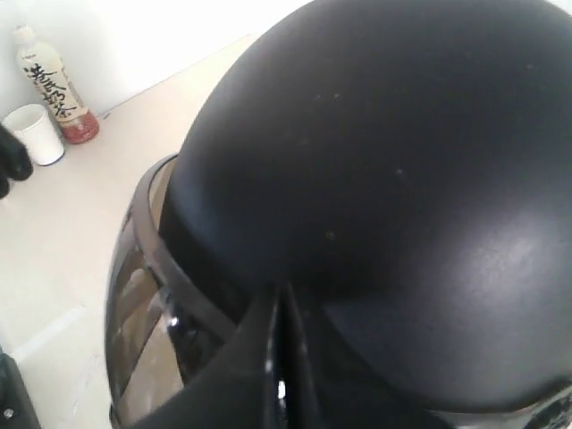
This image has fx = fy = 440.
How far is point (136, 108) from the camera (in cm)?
89.7
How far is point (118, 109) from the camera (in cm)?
90.1
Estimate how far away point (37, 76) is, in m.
0.719
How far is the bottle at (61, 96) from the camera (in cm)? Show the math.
Real size ≈ 21.9 cm
Edges: (17, 27), (90, 140)
Apparent size = √((90 − 17)² + (140 − 27)²) = 135 px
Distance from the camera = focal length × real size / apparent size = 440 × 21.9 / 135 = 71.4 cm
